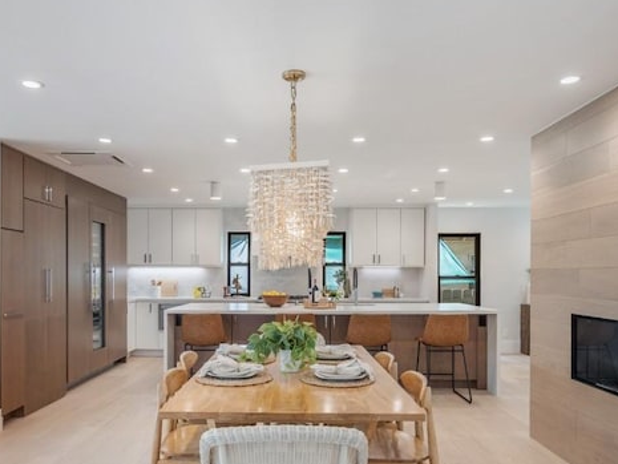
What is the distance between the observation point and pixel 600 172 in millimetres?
3290

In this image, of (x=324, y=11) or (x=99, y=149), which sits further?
(x=99, y=149)

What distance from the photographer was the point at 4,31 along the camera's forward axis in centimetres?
233

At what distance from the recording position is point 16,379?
4298 mm

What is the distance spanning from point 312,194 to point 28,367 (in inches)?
129

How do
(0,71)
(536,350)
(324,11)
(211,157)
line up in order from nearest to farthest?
(324,11) < (0,71) < (536,350) < (211,157)

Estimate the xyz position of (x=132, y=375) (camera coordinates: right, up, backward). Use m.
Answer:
(-2.27, -1.84, -6.30)

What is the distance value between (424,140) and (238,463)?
10.9 ft

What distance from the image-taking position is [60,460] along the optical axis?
3418 mm

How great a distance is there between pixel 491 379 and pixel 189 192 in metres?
4.42

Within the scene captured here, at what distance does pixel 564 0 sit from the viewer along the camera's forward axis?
2.19 metres

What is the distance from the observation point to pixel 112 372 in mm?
6457

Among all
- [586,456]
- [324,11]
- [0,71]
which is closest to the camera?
[324,11]

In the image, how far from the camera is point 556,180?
149 inches

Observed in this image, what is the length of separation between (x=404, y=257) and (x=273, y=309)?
10.7 ft

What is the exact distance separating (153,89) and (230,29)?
934 mm

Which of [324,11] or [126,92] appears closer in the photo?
[324,11]

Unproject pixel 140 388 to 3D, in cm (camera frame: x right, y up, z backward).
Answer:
(-192, -179, -559)

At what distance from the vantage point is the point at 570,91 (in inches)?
127

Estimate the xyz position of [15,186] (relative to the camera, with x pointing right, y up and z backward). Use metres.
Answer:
(-2.61, 0.40, -4.40)

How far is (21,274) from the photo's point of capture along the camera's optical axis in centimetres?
443

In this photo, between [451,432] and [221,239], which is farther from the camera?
[221,239]

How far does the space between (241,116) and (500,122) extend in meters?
1.91
